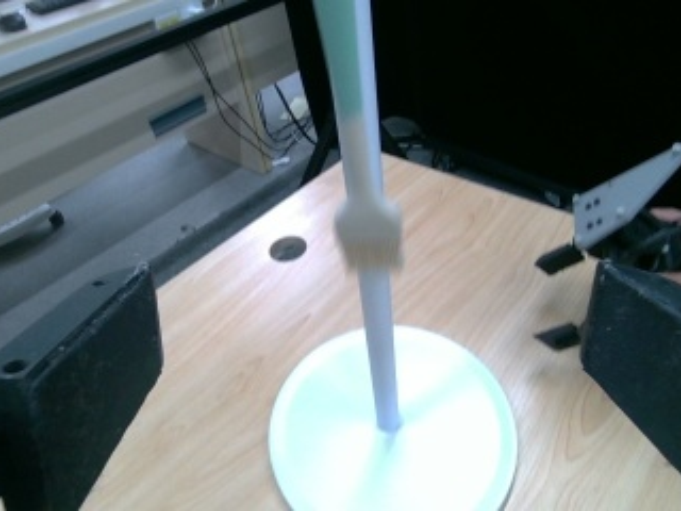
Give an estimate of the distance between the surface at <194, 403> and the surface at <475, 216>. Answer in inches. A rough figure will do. The surface at <194, 403> and the surface at <475, 216> sit about 16 inches from each other.
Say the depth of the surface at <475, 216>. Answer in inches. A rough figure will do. The z-distance from the camera to the surface at <475, 216> is 23 inches.
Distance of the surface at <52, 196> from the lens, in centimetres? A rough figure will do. From the viewpoint of this photo, the surface at <52, 196> is 130 centimetres away.
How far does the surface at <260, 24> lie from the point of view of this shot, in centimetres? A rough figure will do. From the viewpoint of this photo, the surface at <260, 24> is 152 centimetres away.
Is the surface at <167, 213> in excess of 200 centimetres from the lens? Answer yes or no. no
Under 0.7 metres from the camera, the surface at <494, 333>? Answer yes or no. yes
